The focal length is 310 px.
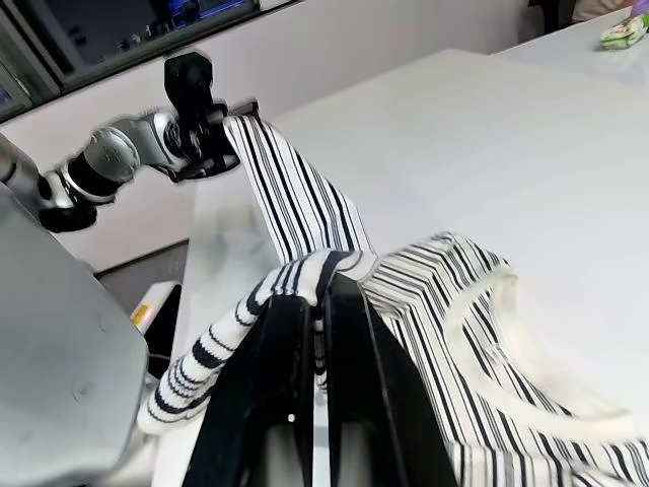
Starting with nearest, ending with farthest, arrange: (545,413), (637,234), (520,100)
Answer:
(545,413) < (637,234) < (520,100)

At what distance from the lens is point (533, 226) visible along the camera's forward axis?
0.347m

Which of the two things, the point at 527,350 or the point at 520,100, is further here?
the point at 520,100

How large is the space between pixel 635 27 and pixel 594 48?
77mm

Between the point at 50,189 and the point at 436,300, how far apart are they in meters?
0.485

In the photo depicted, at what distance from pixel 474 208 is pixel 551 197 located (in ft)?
0.279

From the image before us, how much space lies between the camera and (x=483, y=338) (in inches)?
10.72

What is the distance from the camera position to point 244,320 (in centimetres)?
9.5

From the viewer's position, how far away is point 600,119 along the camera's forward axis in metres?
0.450

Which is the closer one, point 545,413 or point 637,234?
point 545,413

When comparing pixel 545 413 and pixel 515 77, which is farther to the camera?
pixel 515 77

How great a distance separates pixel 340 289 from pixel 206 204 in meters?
0.632

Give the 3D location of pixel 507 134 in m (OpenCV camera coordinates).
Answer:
(0.295, -0.201, 0.493)

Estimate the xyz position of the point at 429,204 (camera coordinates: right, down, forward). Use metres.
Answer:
(0.148, -0.078, 0.429)

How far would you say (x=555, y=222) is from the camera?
34.2cm

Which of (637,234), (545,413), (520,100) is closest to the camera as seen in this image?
(545,413)

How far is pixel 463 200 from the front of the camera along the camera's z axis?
1.353ft

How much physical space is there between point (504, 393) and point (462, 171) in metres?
0.329

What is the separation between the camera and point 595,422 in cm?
20.9

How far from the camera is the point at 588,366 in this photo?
0.237 meters

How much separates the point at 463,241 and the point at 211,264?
1.201ft

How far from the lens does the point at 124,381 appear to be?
0.345 m

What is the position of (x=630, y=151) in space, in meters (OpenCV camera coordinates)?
(0.391, -0.138, 0.386)
